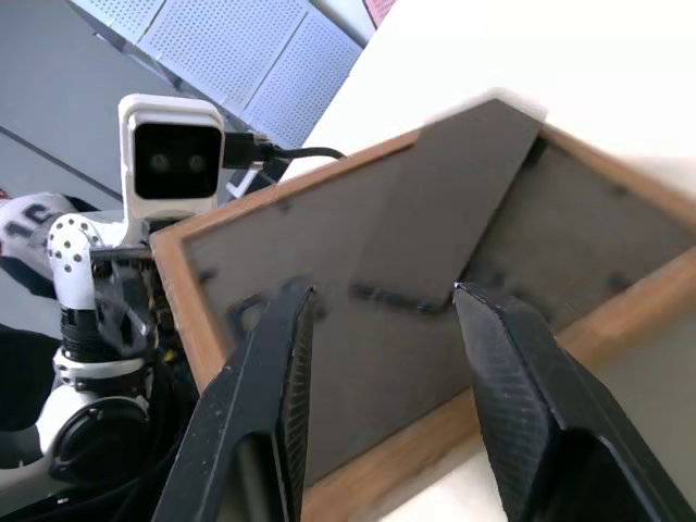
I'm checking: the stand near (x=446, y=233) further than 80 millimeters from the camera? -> Yes.
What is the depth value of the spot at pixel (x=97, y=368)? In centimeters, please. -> Roughly 29.8 centimeters.
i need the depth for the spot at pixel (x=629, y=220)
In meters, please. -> Roughly 0.154 meters.
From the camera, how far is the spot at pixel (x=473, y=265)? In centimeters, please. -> Roughly 15.3 centimeters.
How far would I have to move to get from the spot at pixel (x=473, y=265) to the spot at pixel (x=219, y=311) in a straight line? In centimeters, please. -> Roughly 9.7 centimeters.
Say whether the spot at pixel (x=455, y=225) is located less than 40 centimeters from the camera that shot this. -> Yes.
